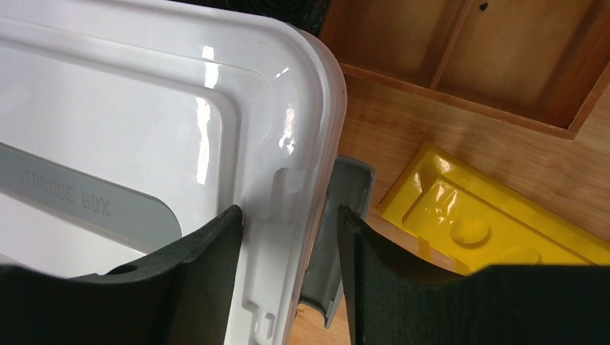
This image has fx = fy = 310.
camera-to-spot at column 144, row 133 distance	148 mm
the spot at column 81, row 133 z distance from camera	160 mm
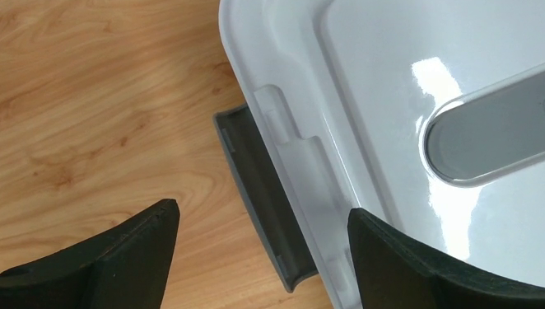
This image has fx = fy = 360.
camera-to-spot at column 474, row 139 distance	156 mm
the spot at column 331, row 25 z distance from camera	157 mm
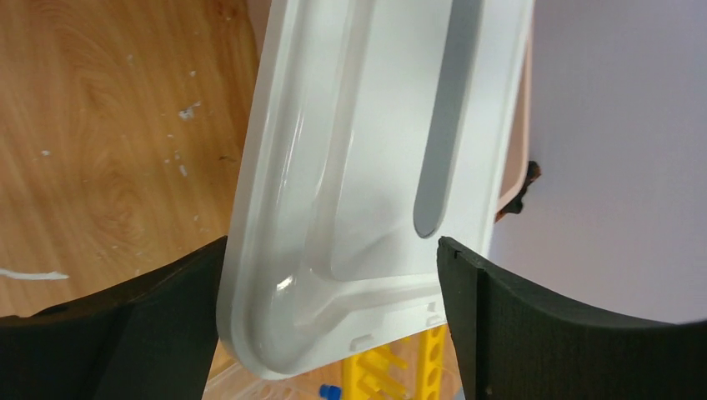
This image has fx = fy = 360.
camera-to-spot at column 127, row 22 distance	223 mm
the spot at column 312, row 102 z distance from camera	121 mm
